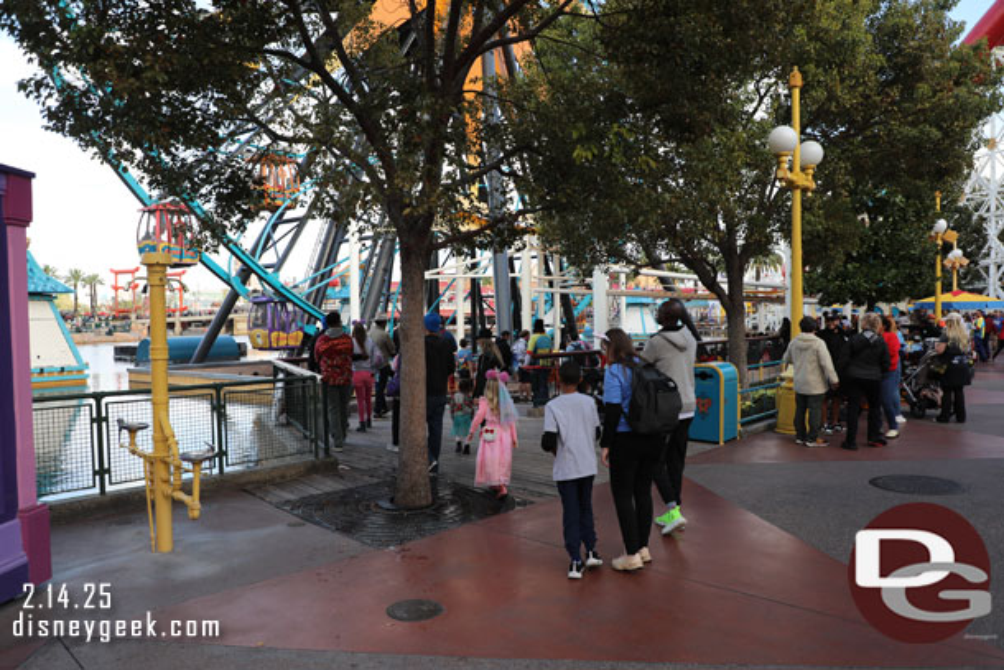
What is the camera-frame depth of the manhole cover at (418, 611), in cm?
437.1
